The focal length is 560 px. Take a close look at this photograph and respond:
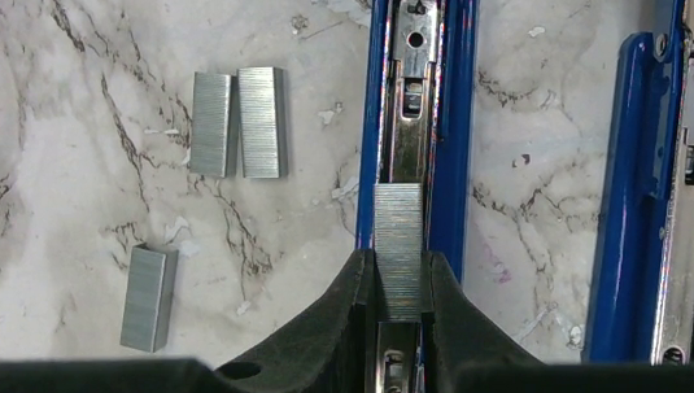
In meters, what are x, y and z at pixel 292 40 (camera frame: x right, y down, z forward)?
(-0.017, -0.050, 0.185)

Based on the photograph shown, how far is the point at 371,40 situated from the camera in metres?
0.166

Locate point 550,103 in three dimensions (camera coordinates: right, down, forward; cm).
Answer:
(6.4, -2.9, 16.9)

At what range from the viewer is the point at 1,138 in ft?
0.697

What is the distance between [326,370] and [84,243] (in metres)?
0.164

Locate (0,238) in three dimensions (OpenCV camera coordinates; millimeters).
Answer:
(-122, 15, 218)

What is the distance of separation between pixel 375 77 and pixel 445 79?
0.020 metres

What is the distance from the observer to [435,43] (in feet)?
0.496

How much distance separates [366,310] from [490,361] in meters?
0.030

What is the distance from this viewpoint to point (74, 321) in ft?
0.710

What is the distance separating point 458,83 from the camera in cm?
16.6

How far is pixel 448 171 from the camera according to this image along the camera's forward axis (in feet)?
0.556

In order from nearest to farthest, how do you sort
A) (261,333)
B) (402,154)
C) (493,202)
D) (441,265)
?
(441,265) < (402,154) < (493,202) < (261,333)

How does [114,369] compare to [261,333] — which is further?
[261,333]

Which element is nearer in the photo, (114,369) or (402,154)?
(114,369)

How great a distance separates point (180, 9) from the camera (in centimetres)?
19.2

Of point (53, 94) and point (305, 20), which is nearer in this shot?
point (305, 20)

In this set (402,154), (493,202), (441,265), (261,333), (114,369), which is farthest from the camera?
(261,333)

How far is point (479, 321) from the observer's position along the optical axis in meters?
0.093

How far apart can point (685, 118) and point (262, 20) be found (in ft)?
0.429

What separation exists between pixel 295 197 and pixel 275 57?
0.046 metres

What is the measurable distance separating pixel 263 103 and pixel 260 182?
27 mm

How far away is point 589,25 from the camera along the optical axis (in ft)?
0.535
